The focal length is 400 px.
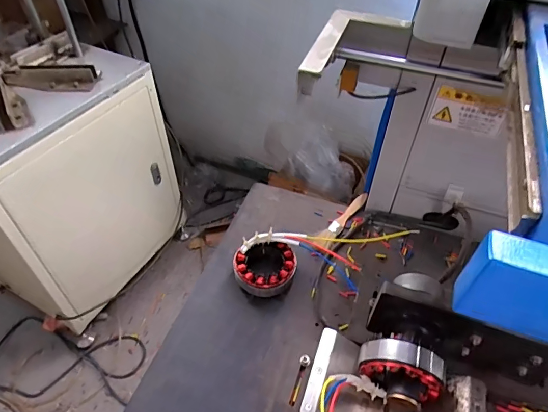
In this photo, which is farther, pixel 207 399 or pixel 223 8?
pixel 223 8

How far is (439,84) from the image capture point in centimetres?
49.4

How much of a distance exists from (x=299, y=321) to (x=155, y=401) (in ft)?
0.662

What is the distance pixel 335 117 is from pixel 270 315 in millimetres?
940

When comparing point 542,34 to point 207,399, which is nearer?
point 542,34

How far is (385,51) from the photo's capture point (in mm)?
480

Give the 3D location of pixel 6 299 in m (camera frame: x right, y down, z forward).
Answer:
(-0.950, 0.331, 1.431)

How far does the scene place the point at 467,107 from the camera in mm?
500

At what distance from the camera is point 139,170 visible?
49.04 inches

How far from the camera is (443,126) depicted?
527mm

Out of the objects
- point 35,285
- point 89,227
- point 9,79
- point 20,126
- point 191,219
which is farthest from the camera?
point 191,219

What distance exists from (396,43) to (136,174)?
38.09 inches

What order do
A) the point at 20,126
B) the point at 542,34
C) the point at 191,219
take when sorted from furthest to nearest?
the point at 191,219, the point at 20,126, the point at 542,34

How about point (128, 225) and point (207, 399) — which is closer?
point (207, 399)

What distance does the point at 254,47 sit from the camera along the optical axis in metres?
2.124

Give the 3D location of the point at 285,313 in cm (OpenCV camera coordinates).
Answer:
(1.6, 14.8, 55.5)

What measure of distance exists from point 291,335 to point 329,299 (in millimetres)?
79

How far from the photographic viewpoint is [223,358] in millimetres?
510

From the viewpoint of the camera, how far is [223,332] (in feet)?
1.747

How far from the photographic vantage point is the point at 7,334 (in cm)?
138.7

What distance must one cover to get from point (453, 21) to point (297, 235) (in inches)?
13.12

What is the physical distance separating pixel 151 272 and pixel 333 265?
104.9cm

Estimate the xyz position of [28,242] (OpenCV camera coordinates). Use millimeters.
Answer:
(-623, 94, 1019)
